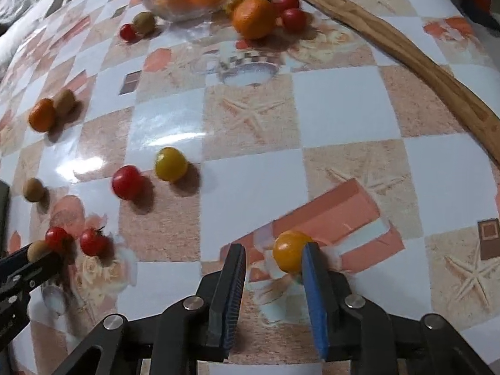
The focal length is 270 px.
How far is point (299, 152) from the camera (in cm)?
16.5
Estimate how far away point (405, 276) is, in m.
0.132
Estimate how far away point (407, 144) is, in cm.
15.6
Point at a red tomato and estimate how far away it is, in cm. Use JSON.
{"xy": [127, 180], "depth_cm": 15.8}
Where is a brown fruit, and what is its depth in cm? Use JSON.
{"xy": [64, 100], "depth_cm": 20.1}
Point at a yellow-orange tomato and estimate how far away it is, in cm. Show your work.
Pixel: (287, 252)
Opposite edges: (282, 270), (297, 231)
Apparent size = sqrt((297 - 282)^2 + (270 - 231)^2) = 42 px
Real size: about 2.2 cm
Depth = focal length * real size / apparent size = 270 * 2.2 / 42 = 14.1 cm
